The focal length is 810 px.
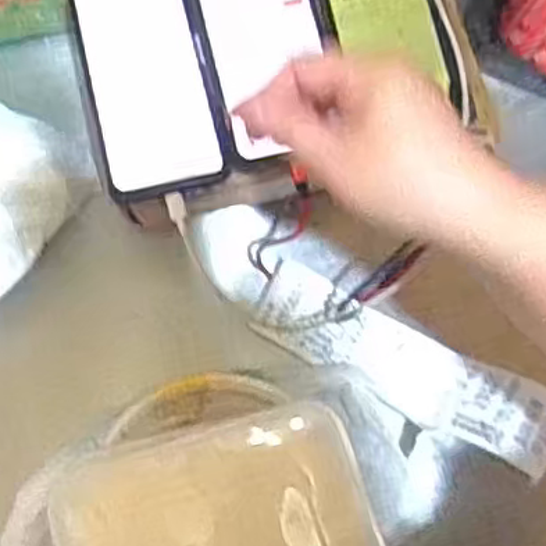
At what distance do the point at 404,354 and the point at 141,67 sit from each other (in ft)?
0.867

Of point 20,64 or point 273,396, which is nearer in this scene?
point 273,396

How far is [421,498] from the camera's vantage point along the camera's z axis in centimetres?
53.7

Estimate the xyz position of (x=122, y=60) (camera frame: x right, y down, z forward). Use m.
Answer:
(-0.096, -0.136, 0.510)

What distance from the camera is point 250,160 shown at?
50.2cm

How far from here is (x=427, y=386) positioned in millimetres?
572

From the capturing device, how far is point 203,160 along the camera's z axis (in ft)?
1.640

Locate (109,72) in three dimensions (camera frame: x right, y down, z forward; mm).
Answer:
(-104, -127, 506)

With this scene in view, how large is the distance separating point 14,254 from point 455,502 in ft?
1.085

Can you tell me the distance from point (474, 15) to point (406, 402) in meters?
0.315

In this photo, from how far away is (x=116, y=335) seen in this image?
910mm

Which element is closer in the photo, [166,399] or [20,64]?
[166,399]

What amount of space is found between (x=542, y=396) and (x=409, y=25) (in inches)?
9.96

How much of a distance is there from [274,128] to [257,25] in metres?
0.177

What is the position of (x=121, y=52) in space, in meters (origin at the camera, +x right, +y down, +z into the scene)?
(-0.097, -0.142, 0.511)

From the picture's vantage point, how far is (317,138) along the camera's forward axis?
366 millimetres

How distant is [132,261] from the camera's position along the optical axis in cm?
88.4

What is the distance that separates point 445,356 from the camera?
578 mm

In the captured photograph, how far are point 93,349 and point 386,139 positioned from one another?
62.5 centimetres

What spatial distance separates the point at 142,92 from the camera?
50.7 cm
